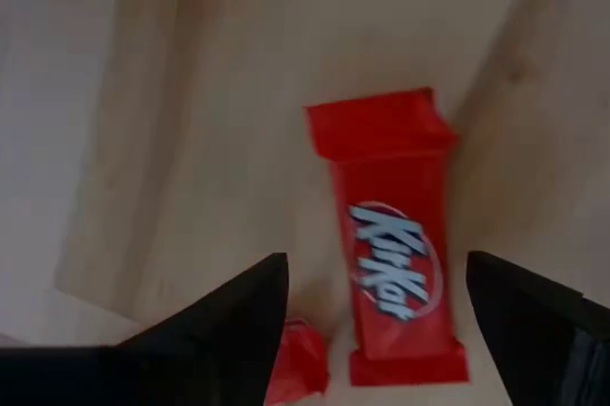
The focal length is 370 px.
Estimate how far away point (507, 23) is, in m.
0.09
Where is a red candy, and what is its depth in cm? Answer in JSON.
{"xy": [384, 139], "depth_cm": 9.3}
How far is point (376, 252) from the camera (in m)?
0.10
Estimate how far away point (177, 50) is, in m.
0.10
